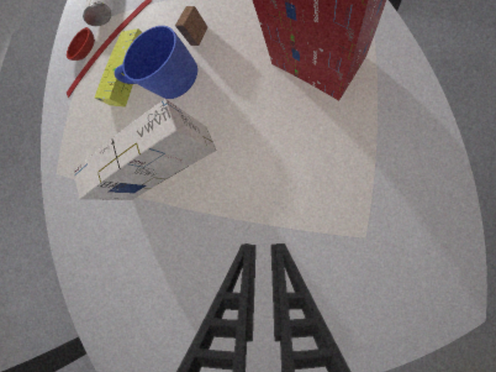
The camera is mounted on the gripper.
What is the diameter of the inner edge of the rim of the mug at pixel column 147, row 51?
7.6 centimeters
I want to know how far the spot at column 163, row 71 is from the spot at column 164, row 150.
9.7 centimeters
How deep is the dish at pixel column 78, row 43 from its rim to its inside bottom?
2.3 centimeters
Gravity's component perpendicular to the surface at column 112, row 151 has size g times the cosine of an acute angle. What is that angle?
0 deg
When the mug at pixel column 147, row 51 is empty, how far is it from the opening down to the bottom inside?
6.7 centimeters
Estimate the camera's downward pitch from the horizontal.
76 deg
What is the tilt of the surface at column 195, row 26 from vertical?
0 deg
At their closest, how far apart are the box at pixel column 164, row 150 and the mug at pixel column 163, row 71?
5.7 centimeters
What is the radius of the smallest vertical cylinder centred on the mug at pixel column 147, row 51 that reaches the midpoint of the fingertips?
24.5 centimeters
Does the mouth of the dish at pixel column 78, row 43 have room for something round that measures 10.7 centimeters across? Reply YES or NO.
NO
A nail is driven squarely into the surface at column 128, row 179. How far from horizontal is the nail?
0 deg
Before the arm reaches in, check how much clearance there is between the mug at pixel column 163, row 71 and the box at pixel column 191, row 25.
1.5 centimeters
